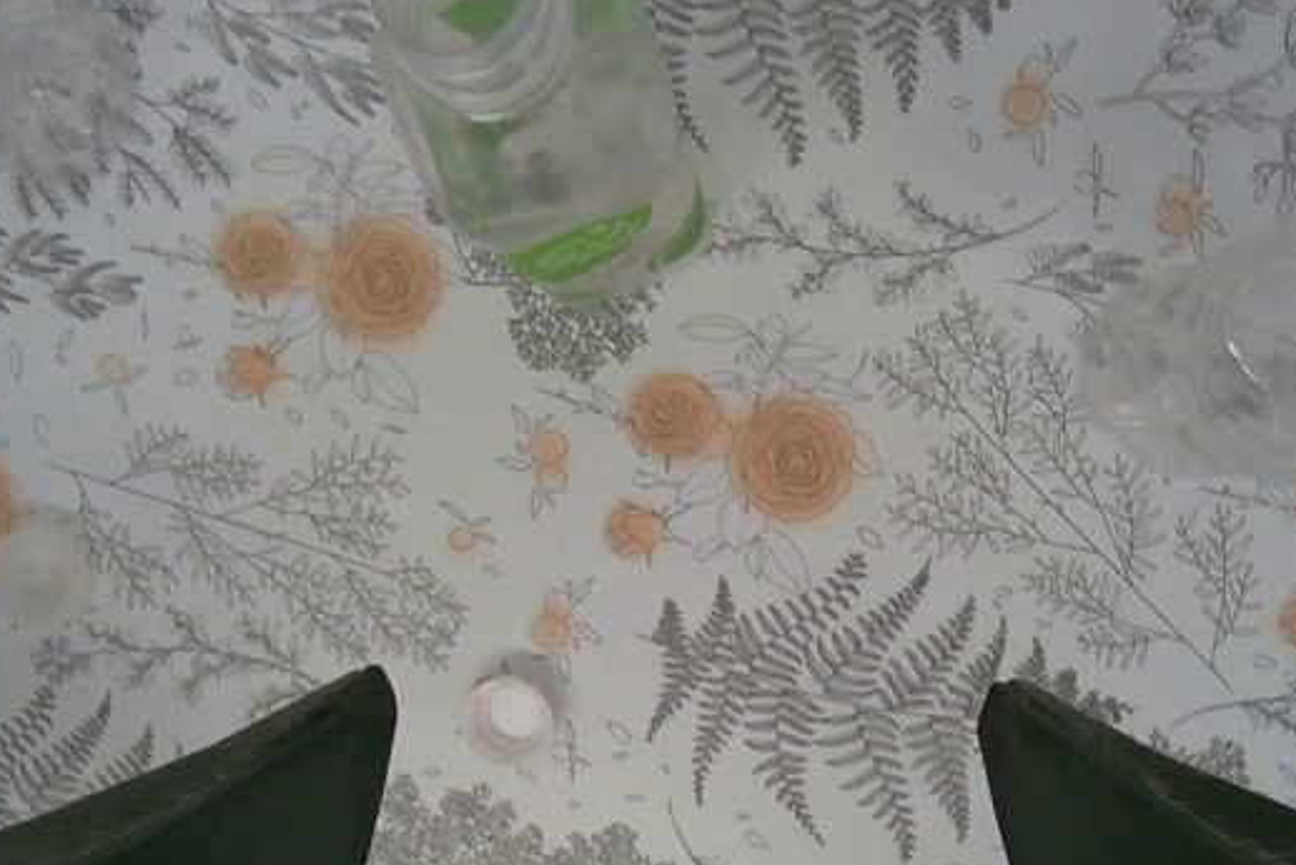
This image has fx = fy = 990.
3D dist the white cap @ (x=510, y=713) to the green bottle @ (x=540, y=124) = 20 cm
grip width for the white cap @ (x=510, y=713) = 3 cm
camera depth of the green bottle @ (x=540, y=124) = 19 cm
